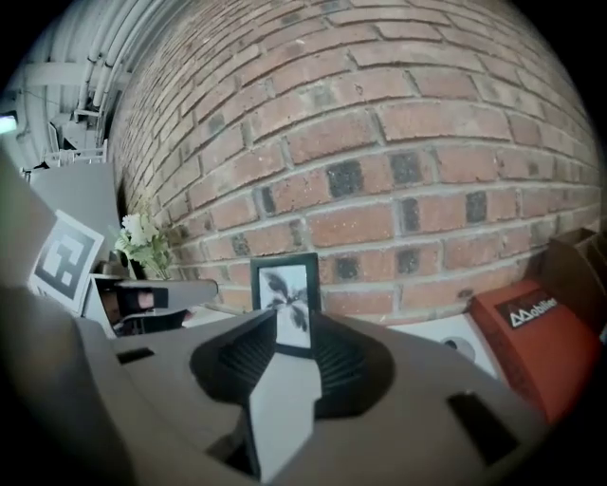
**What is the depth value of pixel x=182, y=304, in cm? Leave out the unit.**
10.9

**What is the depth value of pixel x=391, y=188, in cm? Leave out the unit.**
14.5

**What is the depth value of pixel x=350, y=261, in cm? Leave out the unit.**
18.6

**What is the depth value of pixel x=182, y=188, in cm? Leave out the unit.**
26.0

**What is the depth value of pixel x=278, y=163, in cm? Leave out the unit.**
18.0

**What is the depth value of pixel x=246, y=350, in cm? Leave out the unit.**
7.1

